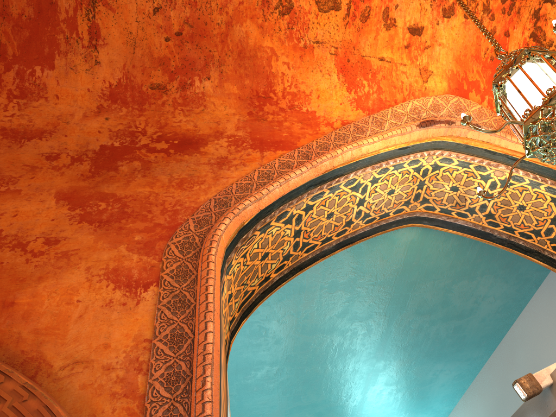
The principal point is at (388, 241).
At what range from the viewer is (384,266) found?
5.38m

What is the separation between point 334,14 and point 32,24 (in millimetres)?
2148

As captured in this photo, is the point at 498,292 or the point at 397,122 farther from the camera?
the point at 498,292

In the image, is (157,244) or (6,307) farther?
(157,244)

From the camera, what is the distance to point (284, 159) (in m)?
3.36

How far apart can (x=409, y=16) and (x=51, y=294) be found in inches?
132

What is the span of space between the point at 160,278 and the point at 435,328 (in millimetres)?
4813

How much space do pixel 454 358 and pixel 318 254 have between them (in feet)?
14.1

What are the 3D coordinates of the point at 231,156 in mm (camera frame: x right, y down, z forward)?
(-1136, -606, 3295)

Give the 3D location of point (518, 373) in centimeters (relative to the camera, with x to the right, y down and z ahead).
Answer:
(204, 204, 716)

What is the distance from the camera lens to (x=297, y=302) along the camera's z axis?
216 inches

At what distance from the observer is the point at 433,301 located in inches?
244

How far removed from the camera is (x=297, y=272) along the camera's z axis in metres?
4.10

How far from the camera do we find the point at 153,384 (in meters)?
2.07

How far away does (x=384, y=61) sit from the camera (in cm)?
403

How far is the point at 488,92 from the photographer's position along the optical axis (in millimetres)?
4321

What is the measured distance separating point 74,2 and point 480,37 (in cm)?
324

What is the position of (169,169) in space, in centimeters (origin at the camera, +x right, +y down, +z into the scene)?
(-147, -48, 307)

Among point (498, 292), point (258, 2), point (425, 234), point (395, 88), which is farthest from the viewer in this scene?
point (498, 292)

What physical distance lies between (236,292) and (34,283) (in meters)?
1.19

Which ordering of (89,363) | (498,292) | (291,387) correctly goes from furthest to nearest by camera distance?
(291,387) → (498,292) → (89,363)

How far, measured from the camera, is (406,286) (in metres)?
5.78

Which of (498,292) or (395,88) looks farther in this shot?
(498,292)
